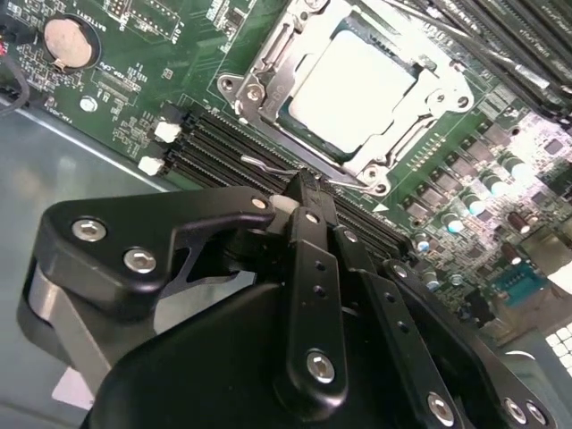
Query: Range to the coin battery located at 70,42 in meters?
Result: 0.151 metres
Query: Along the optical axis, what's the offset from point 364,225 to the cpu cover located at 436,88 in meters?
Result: -0.044 metres
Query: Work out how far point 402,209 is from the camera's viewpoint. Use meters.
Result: 0.195 metres
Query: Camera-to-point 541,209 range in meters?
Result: 0.191 metres
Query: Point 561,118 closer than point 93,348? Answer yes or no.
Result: no
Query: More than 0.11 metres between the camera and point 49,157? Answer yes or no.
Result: yes
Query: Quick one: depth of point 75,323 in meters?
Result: 0.066 metres
